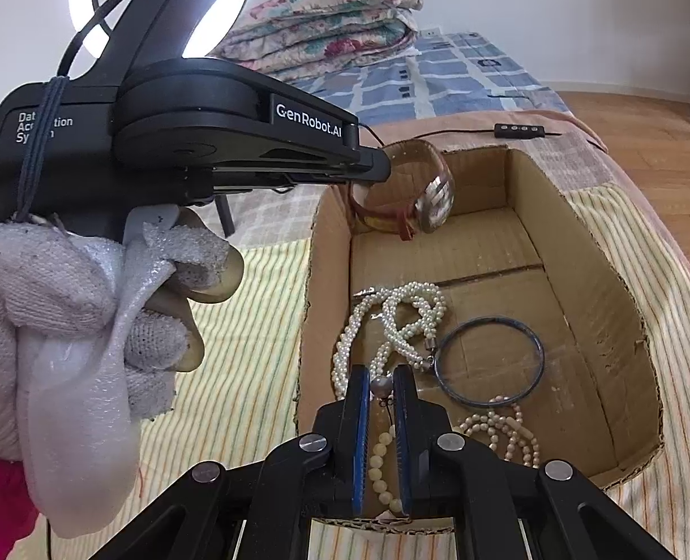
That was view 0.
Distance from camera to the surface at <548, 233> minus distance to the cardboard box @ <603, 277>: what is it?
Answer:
0.063 m
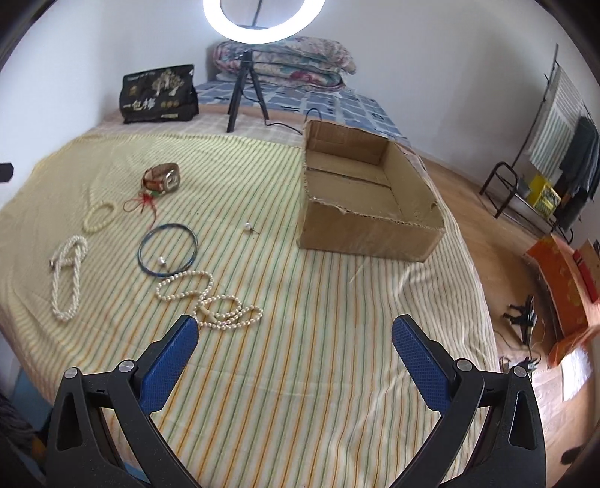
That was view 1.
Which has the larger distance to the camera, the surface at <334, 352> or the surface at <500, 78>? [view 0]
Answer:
the surface at <500, 78>
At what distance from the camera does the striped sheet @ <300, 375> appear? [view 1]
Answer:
0.162 m
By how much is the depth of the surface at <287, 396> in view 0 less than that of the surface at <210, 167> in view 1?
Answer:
0.094 m
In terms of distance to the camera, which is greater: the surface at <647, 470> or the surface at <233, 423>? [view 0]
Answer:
the surface at <233, 423>
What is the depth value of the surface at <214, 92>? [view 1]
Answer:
0.767 m
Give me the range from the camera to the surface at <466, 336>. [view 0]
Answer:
0.219 m
